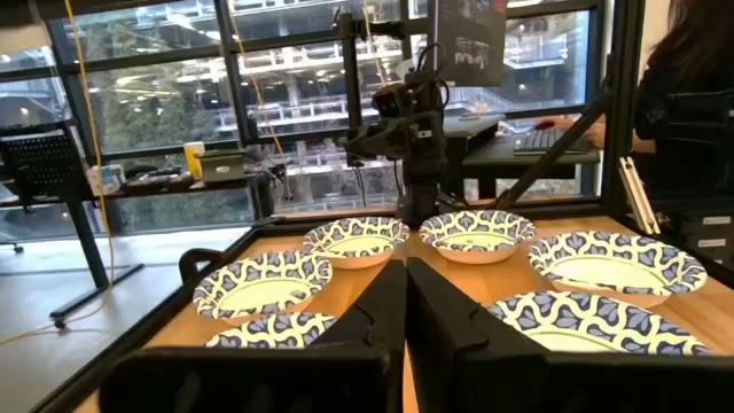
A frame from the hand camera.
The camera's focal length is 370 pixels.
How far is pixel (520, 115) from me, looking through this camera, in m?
3.009
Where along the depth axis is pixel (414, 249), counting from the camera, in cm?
65.2
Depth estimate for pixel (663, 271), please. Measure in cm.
45.0
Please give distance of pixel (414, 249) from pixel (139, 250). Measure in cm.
337.9
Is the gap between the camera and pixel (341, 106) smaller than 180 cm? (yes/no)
no
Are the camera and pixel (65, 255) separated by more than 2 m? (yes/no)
yes
